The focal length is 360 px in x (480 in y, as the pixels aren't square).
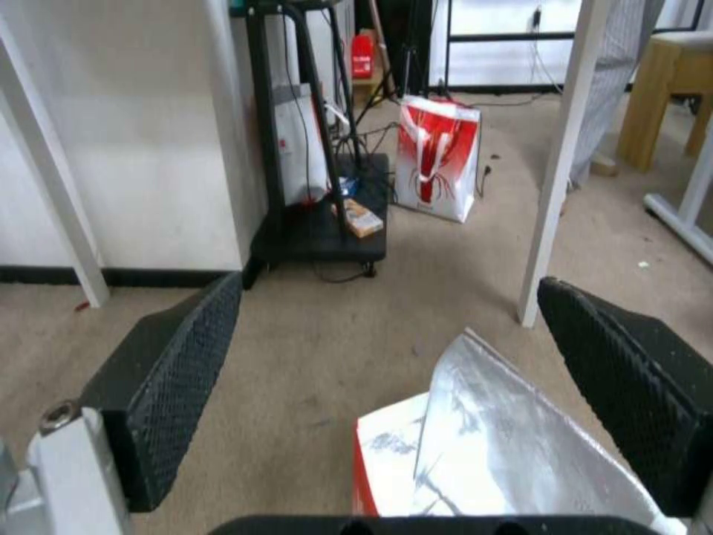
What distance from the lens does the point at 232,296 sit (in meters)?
0.11

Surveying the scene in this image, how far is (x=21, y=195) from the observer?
1.04m

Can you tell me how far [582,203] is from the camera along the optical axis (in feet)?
4.82

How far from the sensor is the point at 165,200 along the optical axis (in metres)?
1.01

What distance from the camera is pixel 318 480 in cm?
68.7

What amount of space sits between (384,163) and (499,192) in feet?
1.68

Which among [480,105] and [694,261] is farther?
[480,105]

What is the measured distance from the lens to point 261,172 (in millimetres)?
1206

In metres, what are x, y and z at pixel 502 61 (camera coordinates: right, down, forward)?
(1.098, -1.197, 2.732)

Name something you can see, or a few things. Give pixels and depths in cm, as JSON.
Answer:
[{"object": "black rack", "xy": [320, 224], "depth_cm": 122.4}]

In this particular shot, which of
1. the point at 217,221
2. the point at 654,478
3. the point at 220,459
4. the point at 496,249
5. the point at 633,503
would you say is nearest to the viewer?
the point at 654,478

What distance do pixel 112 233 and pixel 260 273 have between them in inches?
17.36

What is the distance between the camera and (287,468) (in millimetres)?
707

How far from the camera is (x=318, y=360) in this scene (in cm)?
90.9

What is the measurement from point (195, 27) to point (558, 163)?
33.40 inches

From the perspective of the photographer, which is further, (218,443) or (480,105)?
(480,105)

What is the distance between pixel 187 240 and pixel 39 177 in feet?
1.18

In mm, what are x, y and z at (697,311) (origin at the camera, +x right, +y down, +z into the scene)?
(929, 86, 977)
